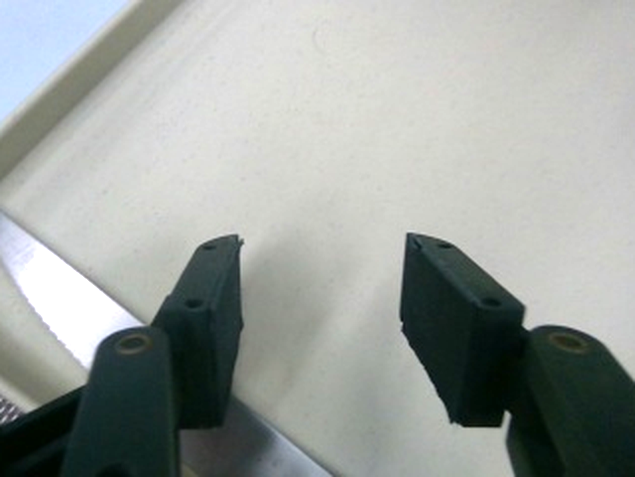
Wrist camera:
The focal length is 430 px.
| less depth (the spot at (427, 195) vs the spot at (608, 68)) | The spot at (427, 195). |
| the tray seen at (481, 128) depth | 0.164 metres. |
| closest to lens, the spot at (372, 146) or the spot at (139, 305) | The spot at (139, 305). |
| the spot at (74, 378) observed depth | 0.110 metres. |
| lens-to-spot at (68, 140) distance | 0.122 metres. |
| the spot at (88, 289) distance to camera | 0.117 metres. |
